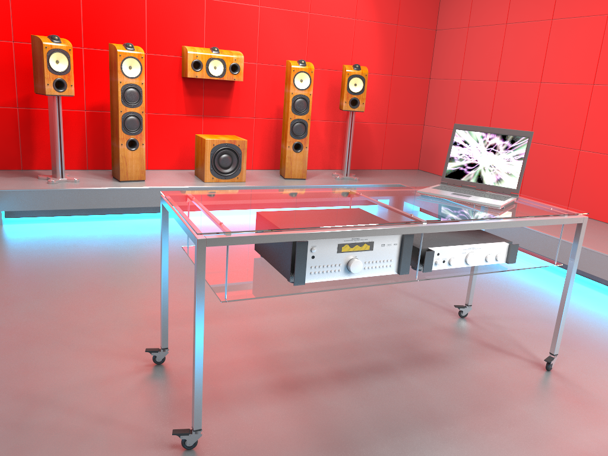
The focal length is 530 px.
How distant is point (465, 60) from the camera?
524cm

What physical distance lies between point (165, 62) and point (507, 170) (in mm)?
3351

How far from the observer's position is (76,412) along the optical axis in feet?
5.70

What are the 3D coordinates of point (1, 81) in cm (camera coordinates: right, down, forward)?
(-236, -115, 411)

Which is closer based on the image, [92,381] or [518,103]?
[92,381]

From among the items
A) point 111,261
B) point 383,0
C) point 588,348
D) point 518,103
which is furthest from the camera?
point 383,0

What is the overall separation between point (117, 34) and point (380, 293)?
313cm

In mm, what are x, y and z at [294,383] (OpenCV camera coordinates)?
(-35, 591, 1996)

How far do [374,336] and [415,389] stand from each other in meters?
0.43

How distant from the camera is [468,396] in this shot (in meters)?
2.00

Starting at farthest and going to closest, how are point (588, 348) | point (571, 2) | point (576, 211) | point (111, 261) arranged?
point (571, 2), point (111, 261), point (588, 348), point (576, 211)

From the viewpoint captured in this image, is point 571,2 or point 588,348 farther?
point 571,2

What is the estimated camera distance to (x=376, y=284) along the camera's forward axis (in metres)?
1.73

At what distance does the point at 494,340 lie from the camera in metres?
2.48

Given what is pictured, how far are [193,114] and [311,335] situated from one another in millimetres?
3021

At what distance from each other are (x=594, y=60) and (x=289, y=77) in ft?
7.91

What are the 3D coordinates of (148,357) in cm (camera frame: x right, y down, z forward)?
(-62, 52, 211)

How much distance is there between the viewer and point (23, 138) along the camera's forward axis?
168 inches

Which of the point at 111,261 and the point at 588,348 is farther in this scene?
the point at 111,261

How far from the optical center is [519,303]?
2.95 m

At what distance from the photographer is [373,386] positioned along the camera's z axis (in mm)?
2019

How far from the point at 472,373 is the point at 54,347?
171cm

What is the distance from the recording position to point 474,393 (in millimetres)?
2023
